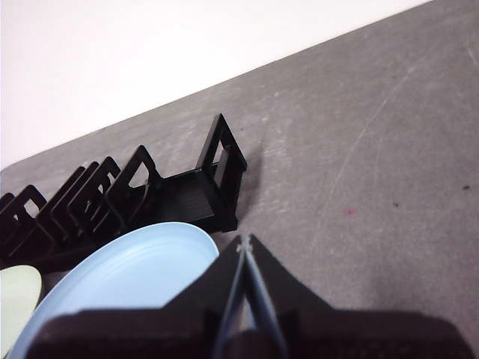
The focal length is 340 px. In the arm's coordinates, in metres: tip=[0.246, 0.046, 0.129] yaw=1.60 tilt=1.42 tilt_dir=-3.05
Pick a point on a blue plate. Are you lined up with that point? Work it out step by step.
Blue plate: at (142, 273)
Where the gripper would land if it went straight down: below the picture
Gap right in the picture ≈ -0.145 m
Gap up in the picture ≈ 0.128 m
Picture right, in the arm's axes = (cos(yaw), sin(yaw)) = (cos(1.60), sin(1.60)) = (-0.029, 1.000)
Picture up, in the arm's axes = (-sin(yaw), cos(yaw)) = (-1.000, -0.029)
Move = gap right * picture right + gap up * picture up = -0.145 * (-0.029, 1.000) + 0.128 * (-1.000, -0.029) = (-0.124, -0.149) m
Goal = tip + move = (0.246, 0.046) + (-0.124, -0.149) = (0.122, -0.103) m
Length of the move = sqrt((-0.124)^2 + (-0.149)^2) = 0.194 m
Lined up (within 0.02 m)? 0.194 >= 0.02, so no
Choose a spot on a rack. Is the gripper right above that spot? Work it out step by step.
Rack: at (212, 188)
Where the gripper would land if it went straight down: below the picture
Gap right in the picture ≈ -0.057 m
Gap up in the picture ≈ 0.166 m
Picture right, in the arm's axes = (cos(yaw), sin(yaw)) = (cos(1.60), sin(1.60)) = (-0.029, 1.000)
Picture up, in the arm's axes = (-sin(yaw), cos(yaw)) = (-1.000, -0.029)
Move = gap right * picture right + gap up * picture up = -0.057 * (-0.029, 1.000) + 0.166 * (-1.000, -0.029) = (-0.164, -0.062) m
Goal = tip + move = (0.246, 0.046) + (-0.164, -0.062) = (0.082, -0.016) m
Length of the move = sqrt((-0.164)^2 + (-0.062)^2) = 0.175 m
Lined up (within 0.02 m)? 0.175 >= 0.02, so no
